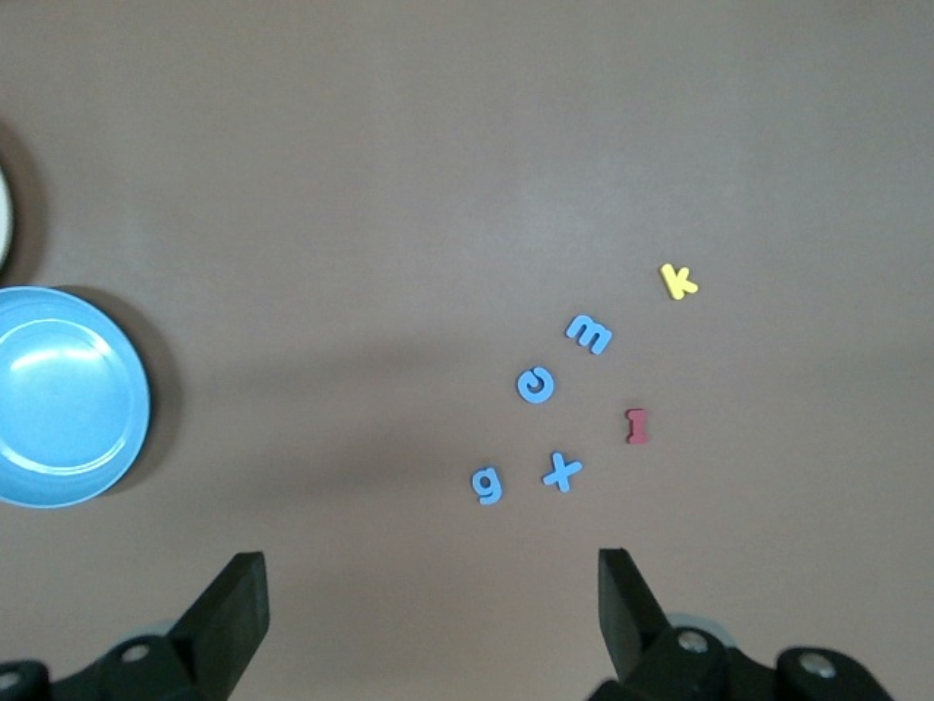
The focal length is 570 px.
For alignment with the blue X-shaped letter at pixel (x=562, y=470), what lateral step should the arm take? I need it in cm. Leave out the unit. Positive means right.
+9.9
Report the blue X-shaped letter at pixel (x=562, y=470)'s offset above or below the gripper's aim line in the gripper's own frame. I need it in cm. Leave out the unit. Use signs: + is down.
+8.9
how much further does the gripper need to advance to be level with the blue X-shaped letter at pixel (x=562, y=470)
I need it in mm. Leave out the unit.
345
